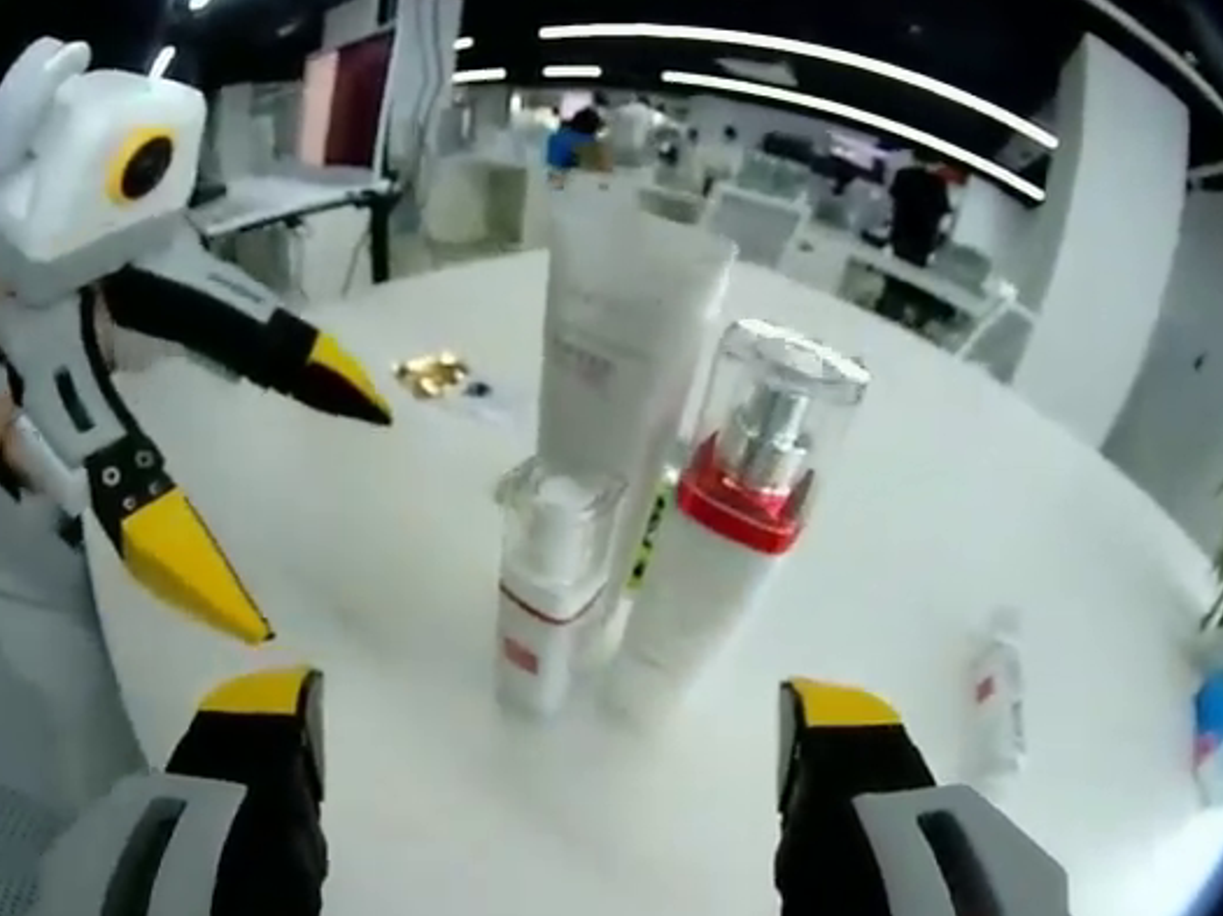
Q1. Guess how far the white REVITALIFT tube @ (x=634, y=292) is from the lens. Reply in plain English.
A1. About 0.128 m.

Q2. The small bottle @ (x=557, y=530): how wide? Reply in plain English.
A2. 0.030 m

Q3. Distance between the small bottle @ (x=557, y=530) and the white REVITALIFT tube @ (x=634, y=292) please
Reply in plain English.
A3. approx 0.067 m

